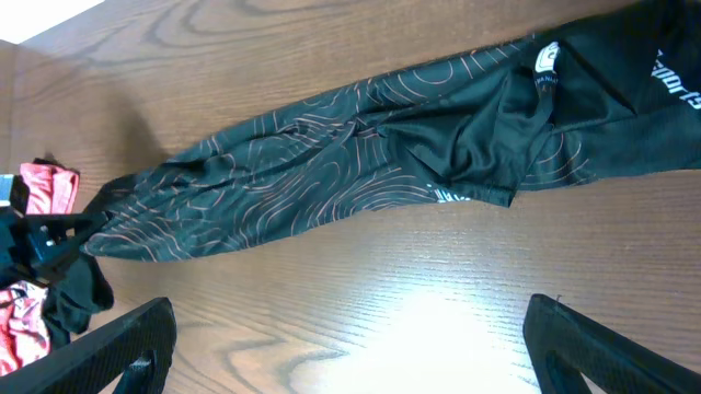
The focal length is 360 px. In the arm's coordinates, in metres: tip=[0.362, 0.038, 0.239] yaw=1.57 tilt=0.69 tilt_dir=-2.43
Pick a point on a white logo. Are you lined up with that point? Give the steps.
White logo: pixel (549, 53)
Where the gripper would land if lowered vertically: (482, 252)
Gap right in the image: about 0.057 m
Gap up in the image: about 0.156 m
Image right, in the arm's axes = (cos(yaw), sin(yaw)) = (cos(1.57), sin(1.57)) = (0.001, 1.000)
Image up, in the arm's axes = (-sin(yaw), cos(yaw)) = (-1.000, 0.001)
Move = gap right * image right + gap up * image up = 0.057 * (0.001, 1.000) + 0.156 * (-1.000, 0.001) = (-0.156, 0.057) m
New position = tip + move = (0.362, 0.038) + (-0.156, 0.057) = (0.206, 0.095) m
Distance to move = sqrt((-0.156)^2 + 0.057^2) = 0.166 m
Lined up (within 0.02 m)? 0.166 >= 0.02, so no
